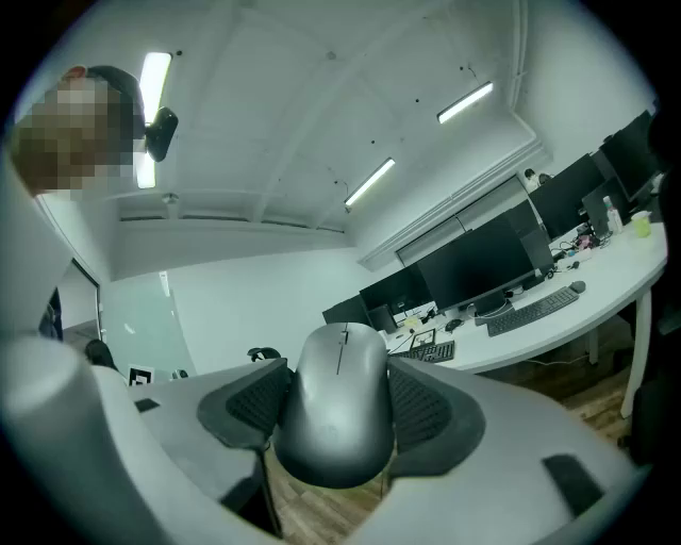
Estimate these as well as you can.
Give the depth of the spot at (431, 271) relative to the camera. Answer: 2.7 ft
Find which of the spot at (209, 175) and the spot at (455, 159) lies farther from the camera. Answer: the spot at (455, 159)
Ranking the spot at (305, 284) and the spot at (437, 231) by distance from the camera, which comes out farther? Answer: the spot at (437, 231)
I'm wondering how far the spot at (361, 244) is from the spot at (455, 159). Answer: 10.4 ft
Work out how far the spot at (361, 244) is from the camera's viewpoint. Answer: 15.0 ft
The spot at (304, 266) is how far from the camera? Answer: 10.3 ft
